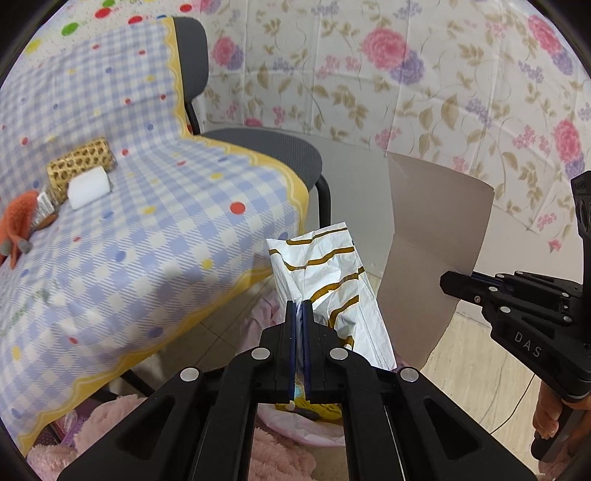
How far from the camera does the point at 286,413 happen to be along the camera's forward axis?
244 mm

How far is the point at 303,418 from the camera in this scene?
0.259 meters

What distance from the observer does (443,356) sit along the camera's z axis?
1.806 ft

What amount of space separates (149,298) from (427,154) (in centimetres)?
57.6

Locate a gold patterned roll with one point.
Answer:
(79, 167)

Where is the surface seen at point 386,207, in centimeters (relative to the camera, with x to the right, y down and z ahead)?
(24.3, -12.2, 58.7)

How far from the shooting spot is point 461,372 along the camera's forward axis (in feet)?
1.654

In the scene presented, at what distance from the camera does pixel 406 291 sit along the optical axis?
0.188m

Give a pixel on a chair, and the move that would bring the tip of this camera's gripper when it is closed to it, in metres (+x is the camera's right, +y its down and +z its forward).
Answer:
(266, 148), offset (-0.046, -0.187, 0.179)

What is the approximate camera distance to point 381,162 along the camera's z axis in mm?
517

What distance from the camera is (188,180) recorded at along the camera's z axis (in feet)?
0.816

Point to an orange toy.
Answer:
(19,218)

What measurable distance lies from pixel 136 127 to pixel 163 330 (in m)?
0.432

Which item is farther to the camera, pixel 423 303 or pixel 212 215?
pixel 212 215

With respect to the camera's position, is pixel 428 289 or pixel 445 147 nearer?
pixel 428 289

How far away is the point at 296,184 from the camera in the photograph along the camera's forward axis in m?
0.257

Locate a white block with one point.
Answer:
[91,187]

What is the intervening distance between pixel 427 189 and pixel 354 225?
22.28 inches

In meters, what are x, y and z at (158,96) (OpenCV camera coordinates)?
(-0.297, -0.332, 0.334)

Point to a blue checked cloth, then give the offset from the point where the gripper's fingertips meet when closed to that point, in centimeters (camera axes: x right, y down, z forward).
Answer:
(155, 207), offset (-14.9, -8.2, 7.3)

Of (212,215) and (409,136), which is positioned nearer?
(212,215)

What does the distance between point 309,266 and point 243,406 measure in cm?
10.4
